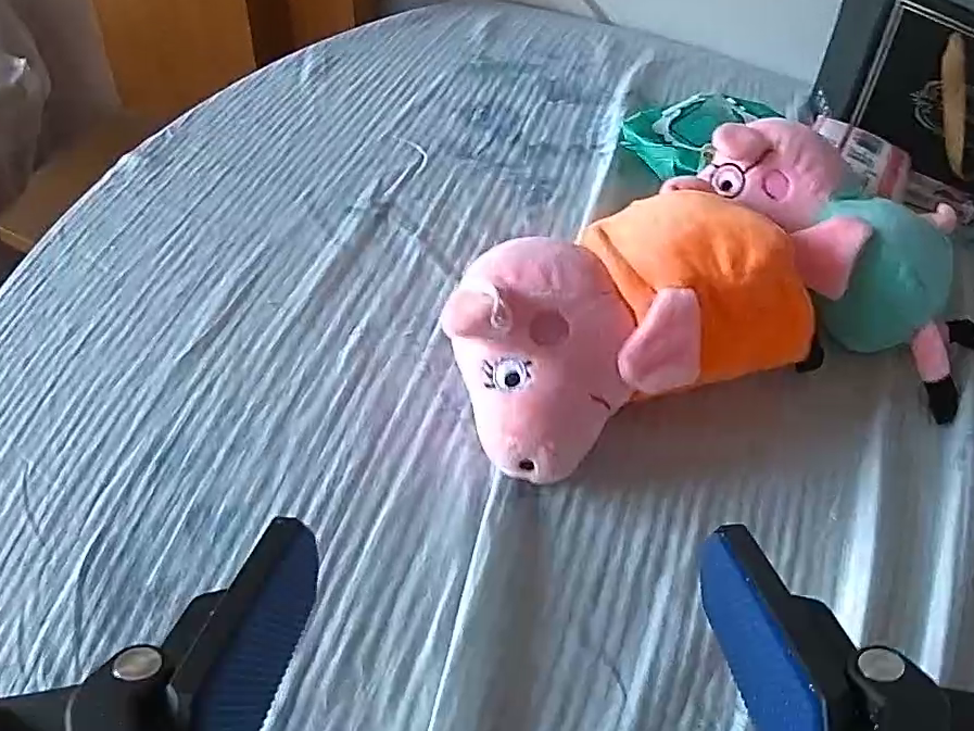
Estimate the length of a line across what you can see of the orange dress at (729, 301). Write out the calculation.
Real span ≈ 10.9 cm
Edge pixels: (651, 196), (778, 367)
Span in pixels = sqrt((778 - 651)^2 + (367 - 196)^2) = 213 px
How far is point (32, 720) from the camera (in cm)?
6.1
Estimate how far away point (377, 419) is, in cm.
33.2
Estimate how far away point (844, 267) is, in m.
0.33
